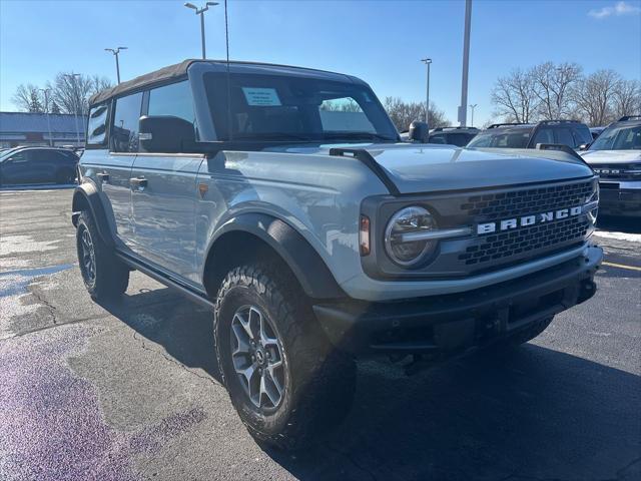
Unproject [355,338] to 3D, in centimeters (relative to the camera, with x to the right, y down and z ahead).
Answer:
(15, 42, 224)

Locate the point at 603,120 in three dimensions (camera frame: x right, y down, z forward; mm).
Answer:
(32706, -13835, 60281)

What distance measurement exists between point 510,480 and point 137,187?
328 cm

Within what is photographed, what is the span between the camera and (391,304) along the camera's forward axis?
2289 mm

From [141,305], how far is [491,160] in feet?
13.0

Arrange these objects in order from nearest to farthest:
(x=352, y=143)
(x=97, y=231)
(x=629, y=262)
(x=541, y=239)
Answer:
(x=541, y=239), (x=352, y=143), (x=97, y=231), (x=629, y=262)

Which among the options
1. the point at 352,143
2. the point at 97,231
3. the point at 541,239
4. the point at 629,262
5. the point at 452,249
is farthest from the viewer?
the point at 629,262

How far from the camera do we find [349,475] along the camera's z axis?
2.55 meters

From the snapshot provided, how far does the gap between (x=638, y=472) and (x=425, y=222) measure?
1.63 meters

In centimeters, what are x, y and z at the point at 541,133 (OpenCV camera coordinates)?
(475, -230, 1123)

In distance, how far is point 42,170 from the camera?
21906 mm

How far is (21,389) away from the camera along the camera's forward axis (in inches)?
140

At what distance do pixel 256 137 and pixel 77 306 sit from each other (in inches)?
122

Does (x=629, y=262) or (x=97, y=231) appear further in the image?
(x=629, y=262)

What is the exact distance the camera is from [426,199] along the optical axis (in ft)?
7.40

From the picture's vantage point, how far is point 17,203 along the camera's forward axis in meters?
15.4

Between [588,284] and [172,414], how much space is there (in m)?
2.57

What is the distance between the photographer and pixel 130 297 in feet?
18.7

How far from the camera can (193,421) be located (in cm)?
311

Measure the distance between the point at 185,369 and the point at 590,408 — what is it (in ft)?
8.87

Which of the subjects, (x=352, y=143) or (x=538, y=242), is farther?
(x=352, y=143)

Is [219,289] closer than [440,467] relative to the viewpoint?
No

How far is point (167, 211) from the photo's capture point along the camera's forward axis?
3740 millimetres
